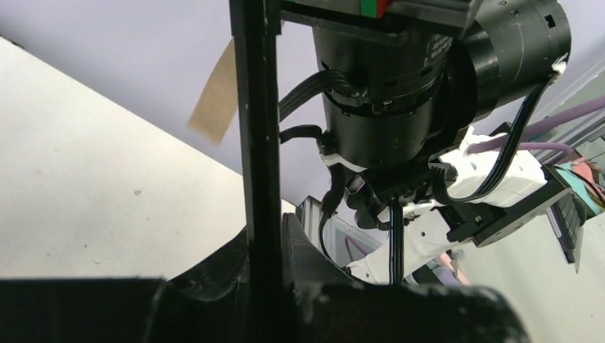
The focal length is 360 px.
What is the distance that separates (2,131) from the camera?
20.56 inches

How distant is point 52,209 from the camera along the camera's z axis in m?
0.493

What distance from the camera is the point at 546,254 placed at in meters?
2.029

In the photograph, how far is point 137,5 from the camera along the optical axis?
0.647 meters

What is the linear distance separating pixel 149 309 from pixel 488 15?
21.5 centimetres

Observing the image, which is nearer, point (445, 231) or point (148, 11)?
point (445, 231)

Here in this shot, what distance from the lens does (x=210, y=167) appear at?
0.755 metres

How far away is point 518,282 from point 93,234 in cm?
225.4

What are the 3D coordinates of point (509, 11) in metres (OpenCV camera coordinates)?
(0.109, -0.085, 0.190)

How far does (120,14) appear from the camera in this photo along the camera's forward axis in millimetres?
657

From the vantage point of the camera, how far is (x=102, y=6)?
0.651 meters

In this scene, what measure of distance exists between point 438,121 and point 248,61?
18.0 centimetres

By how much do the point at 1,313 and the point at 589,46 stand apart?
91.8 cm

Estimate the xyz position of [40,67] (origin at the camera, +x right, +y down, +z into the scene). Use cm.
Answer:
(-49.7, -19.7, 64.9)

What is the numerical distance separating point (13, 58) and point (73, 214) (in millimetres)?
351

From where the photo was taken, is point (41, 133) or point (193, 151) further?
point (193, 151)

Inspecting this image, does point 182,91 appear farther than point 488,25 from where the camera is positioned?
Yes

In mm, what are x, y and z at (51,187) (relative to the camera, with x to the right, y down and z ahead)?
(-376, 25, 513)

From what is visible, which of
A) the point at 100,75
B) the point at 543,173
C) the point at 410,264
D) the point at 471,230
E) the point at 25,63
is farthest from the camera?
the point at 100,75

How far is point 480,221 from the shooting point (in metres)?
0.428

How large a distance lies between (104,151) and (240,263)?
629 millimetres

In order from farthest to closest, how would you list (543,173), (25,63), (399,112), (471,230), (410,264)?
(25,63) > (410,264) > (471,230) > (543,173) > (399,112)

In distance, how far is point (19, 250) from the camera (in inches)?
17.11
